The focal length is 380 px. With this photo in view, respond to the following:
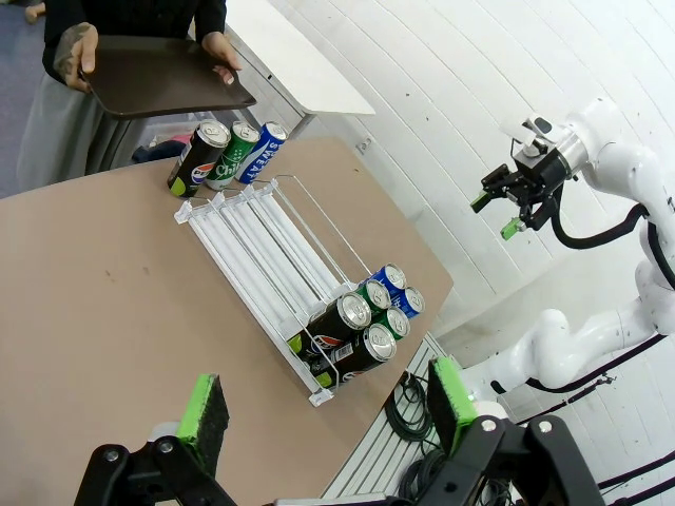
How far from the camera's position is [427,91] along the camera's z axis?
1.861 meters

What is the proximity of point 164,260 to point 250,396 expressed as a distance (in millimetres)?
234

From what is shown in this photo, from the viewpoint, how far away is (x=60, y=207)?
1.454 ft

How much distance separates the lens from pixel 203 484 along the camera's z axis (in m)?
0.083

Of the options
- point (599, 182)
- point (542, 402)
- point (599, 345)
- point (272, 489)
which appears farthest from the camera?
point (542, 402)

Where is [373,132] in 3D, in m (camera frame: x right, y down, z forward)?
(0.214, -0.707, 2.082)

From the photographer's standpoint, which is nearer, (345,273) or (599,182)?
(599,182)

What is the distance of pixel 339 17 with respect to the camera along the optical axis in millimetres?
1940

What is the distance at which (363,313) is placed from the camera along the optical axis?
0.522m

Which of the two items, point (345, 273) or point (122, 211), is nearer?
point (122, 211)

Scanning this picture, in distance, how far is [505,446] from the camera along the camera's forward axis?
96 mm

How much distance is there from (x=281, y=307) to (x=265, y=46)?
107.2cm

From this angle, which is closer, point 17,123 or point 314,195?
point 314,195

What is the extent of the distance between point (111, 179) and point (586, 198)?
1947 mm

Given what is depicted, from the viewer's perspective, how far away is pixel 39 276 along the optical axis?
379 millimetres

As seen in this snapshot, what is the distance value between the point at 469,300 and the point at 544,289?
45.1cm

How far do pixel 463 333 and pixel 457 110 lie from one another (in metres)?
1.296

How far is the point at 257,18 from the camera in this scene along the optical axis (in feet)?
4.560

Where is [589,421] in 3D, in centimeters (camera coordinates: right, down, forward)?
(158.1, 102.5, 186.4)

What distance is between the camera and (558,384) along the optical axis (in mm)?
780

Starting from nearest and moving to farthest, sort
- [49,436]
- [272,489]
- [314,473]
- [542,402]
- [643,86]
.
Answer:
1. [49,436]
2. [272,489]
3. [314,473]
4. [643,86]
5. [542,402]

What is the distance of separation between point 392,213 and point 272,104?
5.397ft

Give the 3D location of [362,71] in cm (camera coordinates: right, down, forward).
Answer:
(14.9, -105.5, 199.2)
